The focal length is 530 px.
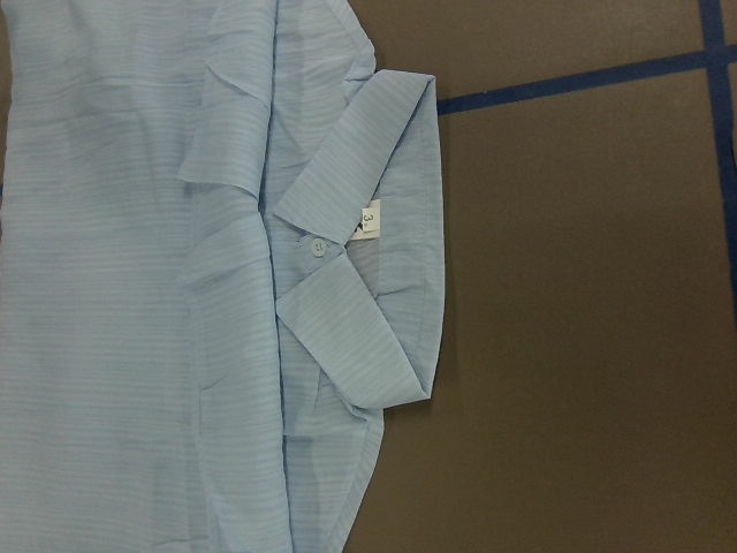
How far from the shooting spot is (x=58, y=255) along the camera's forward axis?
43.4 centimetres

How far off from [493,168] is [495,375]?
0.122m

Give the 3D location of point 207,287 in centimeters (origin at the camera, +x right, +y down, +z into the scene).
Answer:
(-11.5, 0.9, 37.9)

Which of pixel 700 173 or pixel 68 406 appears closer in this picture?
pixel 700 173

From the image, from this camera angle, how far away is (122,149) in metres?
0.412

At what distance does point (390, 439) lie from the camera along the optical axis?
0.323 metres

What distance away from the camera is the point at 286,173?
369mm

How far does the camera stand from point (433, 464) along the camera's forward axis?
0.311 meters

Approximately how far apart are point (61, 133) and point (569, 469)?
1.497 ft

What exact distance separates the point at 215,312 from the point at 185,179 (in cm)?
10.3

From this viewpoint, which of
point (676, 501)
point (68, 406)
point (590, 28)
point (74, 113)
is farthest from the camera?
point (74, 113)

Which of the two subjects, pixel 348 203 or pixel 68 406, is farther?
pixel 68 406

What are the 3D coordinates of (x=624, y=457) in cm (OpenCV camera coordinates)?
(13.3, 9.6, 27.8)

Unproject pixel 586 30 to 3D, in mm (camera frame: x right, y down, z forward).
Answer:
(127, -143, 311)

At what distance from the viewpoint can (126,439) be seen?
0.386 metres

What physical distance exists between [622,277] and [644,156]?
6.8 cm

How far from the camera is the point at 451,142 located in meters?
0.330

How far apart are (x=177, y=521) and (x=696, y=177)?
0.386 m

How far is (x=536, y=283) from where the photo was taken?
0.304 meters

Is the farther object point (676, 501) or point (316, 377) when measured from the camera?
point (316, 377)

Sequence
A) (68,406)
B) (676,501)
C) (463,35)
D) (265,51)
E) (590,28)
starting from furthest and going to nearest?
(68,406), (265,51), (463,35), (590,28), (676,501)

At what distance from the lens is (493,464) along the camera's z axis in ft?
0.983

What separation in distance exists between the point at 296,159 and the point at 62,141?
0.221 m
